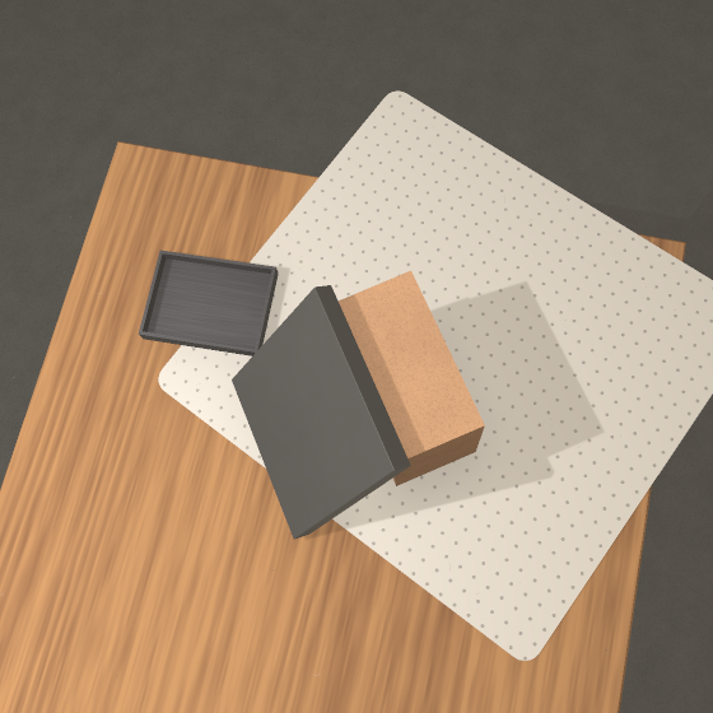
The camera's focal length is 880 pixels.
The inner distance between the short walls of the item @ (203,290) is 4 in.
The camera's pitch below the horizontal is 73 degrees.
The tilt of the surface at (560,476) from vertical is 90 degrees.
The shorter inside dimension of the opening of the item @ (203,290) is 3 in.
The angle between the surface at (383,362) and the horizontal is 0 degrees.
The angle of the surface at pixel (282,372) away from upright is 37 degrees.
